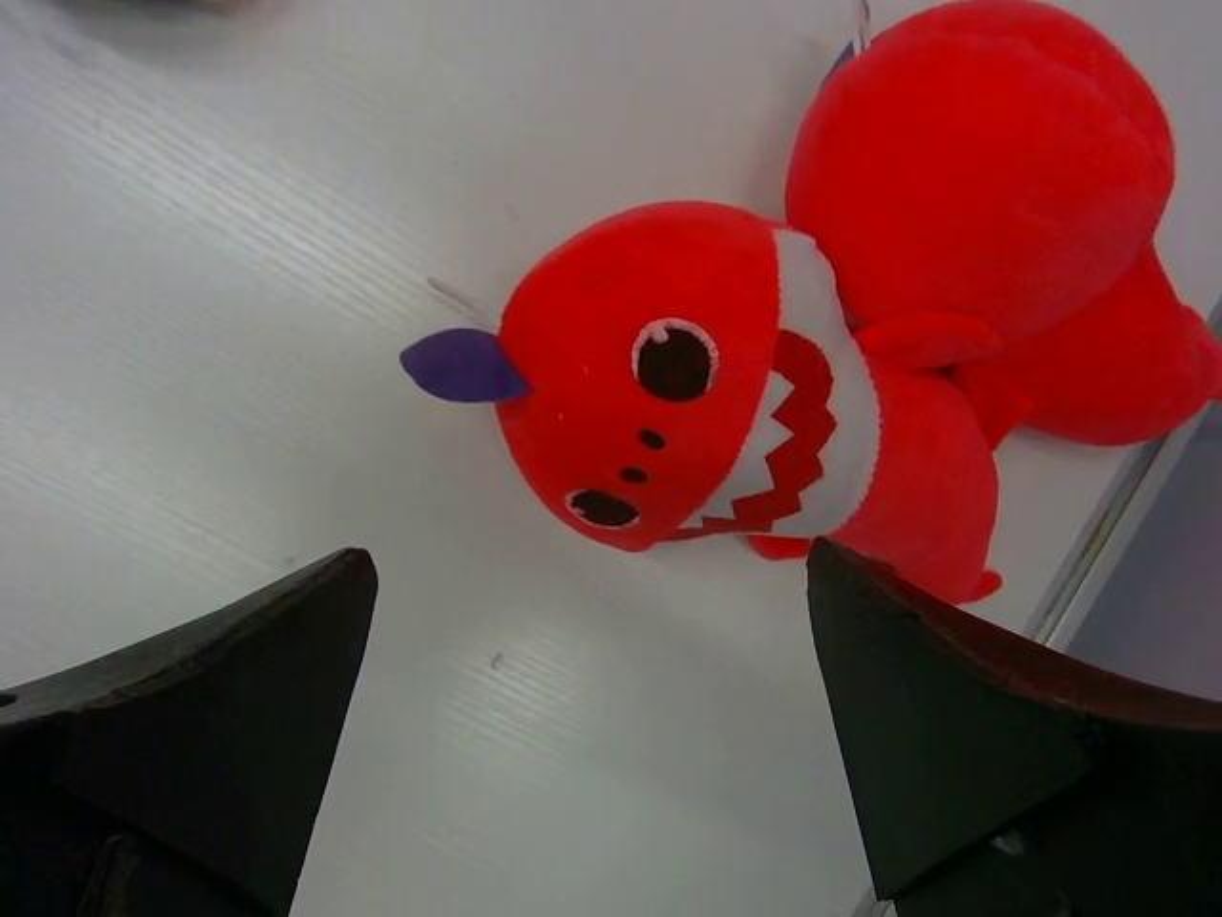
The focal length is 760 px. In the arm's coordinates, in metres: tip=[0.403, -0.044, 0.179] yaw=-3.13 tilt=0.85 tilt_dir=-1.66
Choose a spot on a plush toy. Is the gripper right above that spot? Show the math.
Plush toy: pixel (707, 367)
Spot straight below the gripper: (569, 518)
Offset right in the picture ≈ 0.038 m
Offset up in the picture ≈ 0.044 m
Picture right, in the arm's axes = (cos(yaw), sin(yaw)) = (cos(-3.13), sin(-3.13)) = (-1.000, -0.012)
Picture up, in the arm's axes = (-sin(yaw), cos(yaw)) = (0.012, -1.000)
Move = offset right × picture right + offset up × picture up = 0.038 × (-1.000, -0.012) + 0.044 × (0.012, -1.000) = (-0.037, -0.044) m
Goal = tip + move = (0.403, -0.044) + (-0.037, -0.044) = (0.366, -0.088) m
Length of the move = √((-0.037)² + (-0.044)²) = 0.057 m
Lined up (within 0.02 m)? 0.057 ≥ 0.02, so no
